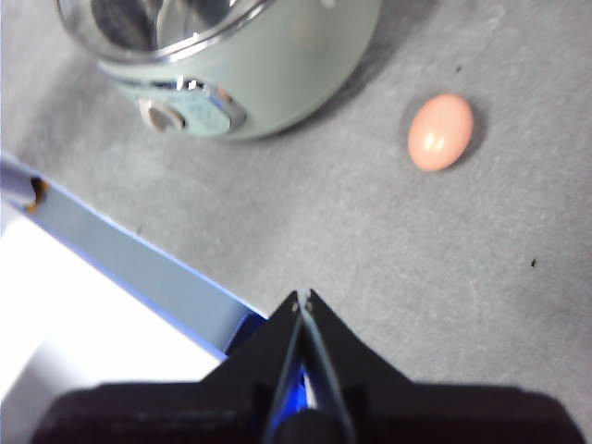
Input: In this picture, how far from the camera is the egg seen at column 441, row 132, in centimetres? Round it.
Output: 30cm
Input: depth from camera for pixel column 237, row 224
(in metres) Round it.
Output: 0.38m
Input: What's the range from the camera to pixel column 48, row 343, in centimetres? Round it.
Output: 42cm
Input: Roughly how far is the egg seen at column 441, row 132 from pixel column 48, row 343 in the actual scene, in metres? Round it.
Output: 0.42m
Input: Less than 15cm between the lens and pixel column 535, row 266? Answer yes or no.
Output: no
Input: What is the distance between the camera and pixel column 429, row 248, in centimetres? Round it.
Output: 32cm
